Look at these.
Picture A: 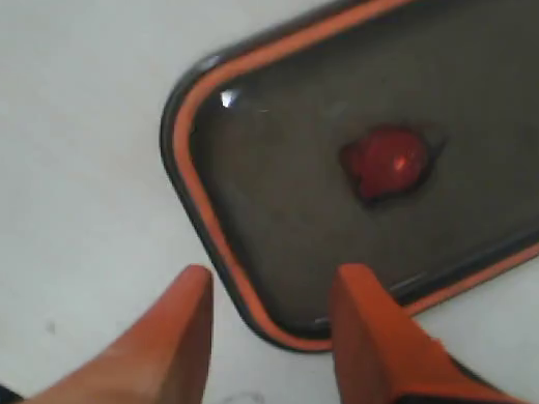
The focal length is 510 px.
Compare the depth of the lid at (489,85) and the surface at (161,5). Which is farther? the lid at (489,85)
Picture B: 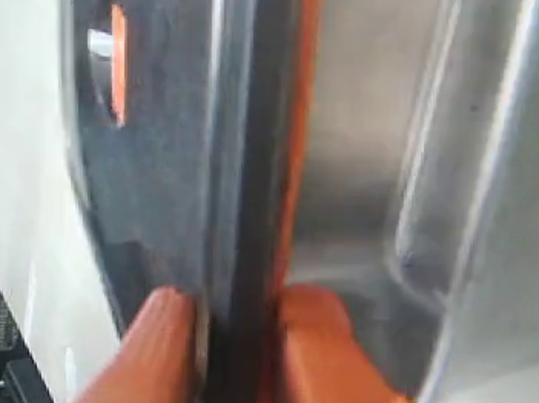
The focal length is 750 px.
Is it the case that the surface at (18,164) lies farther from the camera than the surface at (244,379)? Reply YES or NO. YES
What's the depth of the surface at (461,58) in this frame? 210 mm
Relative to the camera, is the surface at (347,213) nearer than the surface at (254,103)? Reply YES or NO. NO
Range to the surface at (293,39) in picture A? 201 mm
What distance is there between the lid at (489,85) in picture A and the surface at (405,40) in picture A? 47 mm
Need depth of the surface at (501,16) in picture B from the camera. 198 mm
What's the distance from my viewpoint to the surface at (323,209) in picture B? 235 mm
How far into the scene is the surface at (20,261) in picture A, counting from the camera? 217 mm
